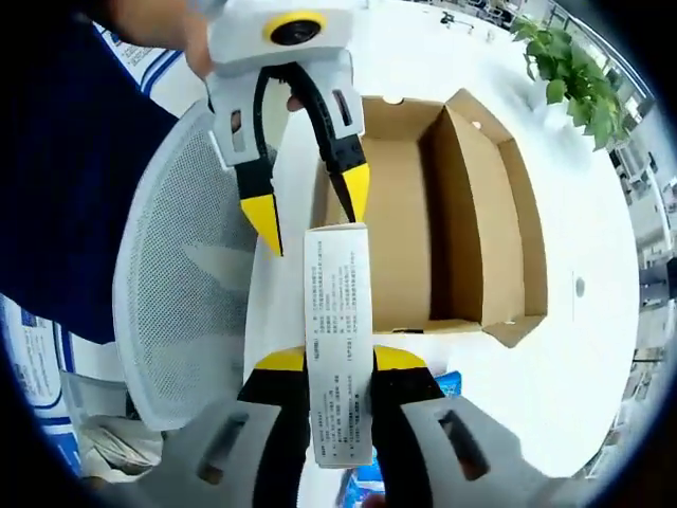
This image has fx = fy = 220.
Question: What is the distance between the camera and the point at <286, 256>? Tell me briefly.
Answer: Its depth is about 11.7 inches.

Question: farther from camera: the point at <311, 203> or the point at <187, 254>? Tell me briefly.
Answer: It's the point at <311, 203>.

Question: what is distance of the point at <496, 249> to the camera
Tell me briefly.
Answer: It's roughly 8.1 inches from the lens.

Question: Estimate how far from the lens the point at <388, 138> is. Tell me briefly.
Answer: Around 12.7 inches.

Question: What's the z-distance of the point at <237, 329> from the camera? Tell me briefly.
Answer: Its depth is about 11.4 inches.

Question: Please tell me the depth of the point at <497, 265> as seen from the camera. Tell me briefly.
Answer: 8.0 inches or so.

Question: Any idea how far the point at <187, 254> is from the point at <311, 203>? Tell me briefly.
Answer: It comes to 7.4 inches.

